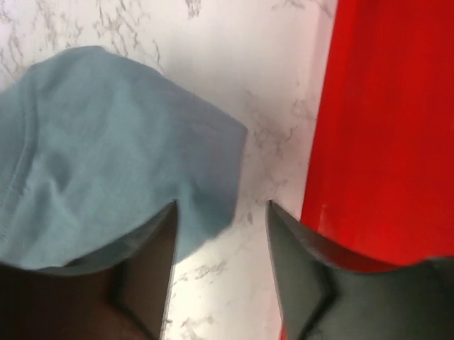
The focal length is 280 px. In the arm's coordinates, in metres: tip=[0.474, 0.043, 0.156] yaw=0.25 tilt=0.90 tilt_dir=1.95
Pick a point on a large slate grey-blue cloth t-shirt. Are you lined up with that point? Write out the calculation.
Large slate grey-blue cloth t-shirt: pixel (67, 115)
Where the gripper would land if it went straight down: (245, 193)
Error right in the picture ≈ -0.186 m
Error up in the picture ≈ 0.085 m
Picture right, in the arm's axes = (cos(yaw), sin(yaw)) = (cos(0.25), sin(0.25)) = (0.969, 0.247)
Picture up, in the arm's axes = (-sin(yaw), cos(yaw)) = (-0.247, 0.969)
Move = error right × picture right + error up × picture up = -0.186 × (0.969, 0.247) + 0.085 × (-0.247, 0.969) = (-0.201, 0.036) m
New position = tip + move = (0.474, 0.043) + (-0.201, 0.036) = (0.273, 0.079) m
Distance to move = √((-0.201)² + 0.036²) = 0.204 m
Lined up (within 0.02 m)? 0.204 ≥ 0.02, so no
